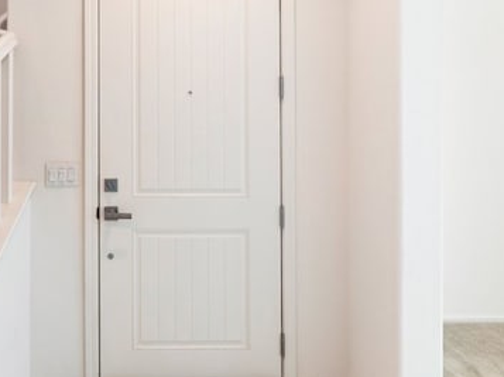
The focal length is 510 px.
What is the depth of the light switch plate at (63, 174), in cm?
248.0
